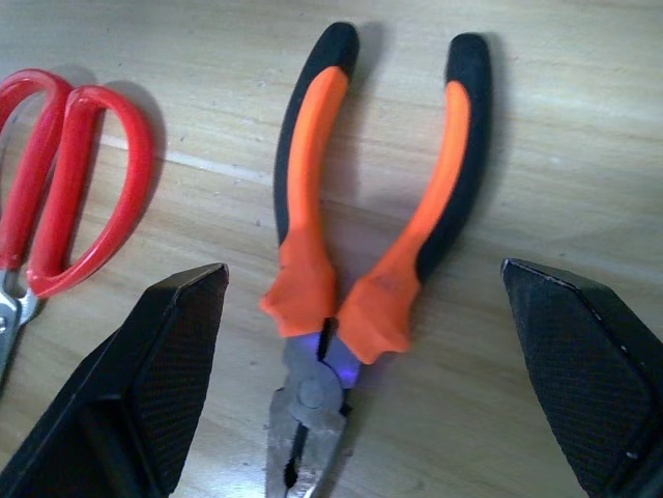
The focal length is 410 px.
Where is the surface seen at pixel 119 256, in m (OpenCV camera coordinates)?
(-0.077, 0.004, 0.153)

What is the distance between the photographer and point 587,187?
0.346 feet

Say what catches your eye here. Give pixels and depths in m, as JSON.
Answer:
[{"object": "orange-and-black long-nosed pliers", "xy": [387, 299], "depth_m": 0.106}]

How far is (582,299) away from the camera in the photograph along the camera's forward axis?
71 mm

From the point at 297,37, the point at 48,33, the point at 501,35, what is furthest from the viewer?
the point at 48,33

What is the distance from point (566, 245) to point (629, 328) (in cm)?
4.5

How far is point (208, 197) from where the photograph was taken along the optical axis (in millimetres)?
143

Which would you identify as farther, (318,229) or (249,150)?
(249,150)

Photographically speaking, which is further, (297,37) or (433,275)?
(297,37)

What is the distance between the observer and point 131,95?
15.9 cm

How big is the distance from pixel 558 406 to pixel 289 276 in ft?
0.232

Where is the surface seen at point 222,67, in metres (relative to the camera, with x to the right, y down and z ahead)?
(-0.037, -0.064, 0.146)

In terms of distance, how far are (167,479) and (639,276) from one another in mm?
113

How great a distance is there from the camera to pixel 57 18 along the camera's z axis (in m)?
0.174

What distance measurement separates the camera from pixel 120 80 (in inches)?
6.34

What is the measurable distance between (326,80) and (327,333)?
0.072 metres

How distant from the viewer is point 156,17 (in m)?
0.158

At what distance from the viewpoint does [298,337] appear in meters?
0.115
